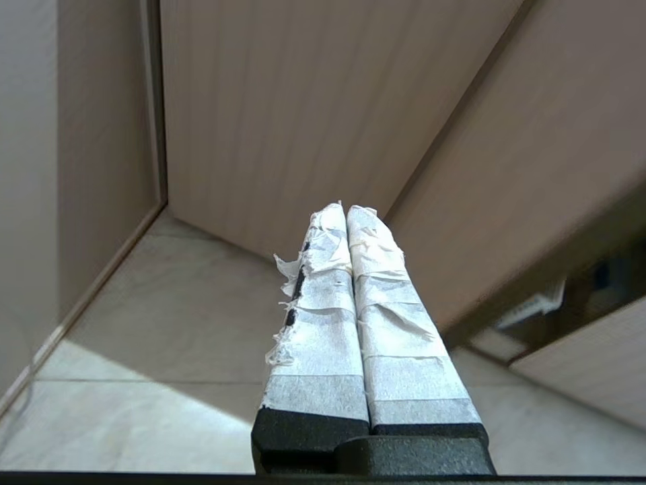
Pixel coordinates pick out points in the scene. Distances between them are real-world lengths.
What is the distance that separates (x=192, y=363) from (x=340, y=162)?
19.52 inches

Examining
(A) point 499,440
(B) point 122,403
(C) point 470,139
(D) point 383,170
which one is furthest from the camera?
(A) point 499,440

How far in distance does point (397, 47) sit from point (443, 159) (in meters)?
0.16

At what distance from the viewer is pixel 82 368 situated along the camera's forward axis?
800 mm

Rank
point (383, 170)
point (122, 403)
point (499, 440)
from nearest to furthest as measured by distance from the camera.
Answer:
point (383, 170) < point (122, 403) < point (499, 440)

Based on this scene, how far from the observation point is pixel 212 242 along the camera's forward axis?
1025mm

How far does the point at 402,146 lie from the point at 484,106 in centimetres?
14.8

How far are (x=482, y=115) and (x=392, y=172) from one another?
7.41 inches

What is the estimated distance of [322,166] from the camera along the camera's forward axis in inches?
28.10

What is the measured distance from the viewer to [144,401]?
31.48 inches

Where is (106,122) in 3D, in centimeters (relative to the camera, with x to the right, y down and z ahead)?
(-33.4, -18.5, 66.5)

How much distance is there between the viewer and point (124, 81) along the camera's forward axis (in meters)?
0.66

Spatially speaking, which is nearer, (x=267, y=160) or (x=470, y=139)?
(x=470, y=139)

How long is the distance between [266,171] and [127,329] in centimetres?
43.0

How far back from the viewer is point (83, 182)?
0.67m

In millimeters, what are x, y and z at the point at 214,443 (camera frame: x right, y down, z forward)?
(-200, 372, 798)

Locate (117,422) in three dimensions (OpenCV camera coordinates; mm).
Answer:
(-370, 324, 768)

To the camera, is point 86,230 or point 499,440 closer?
point 86,230

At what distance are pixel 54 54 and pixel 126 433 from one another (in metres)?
0.62

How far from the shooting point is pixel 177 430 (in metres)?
0.79

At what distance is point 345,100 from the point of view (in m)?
0.60

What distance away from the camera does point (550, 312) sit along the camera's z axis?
976 mm

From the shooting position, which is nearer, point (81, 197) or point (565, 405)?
point (81, 197)
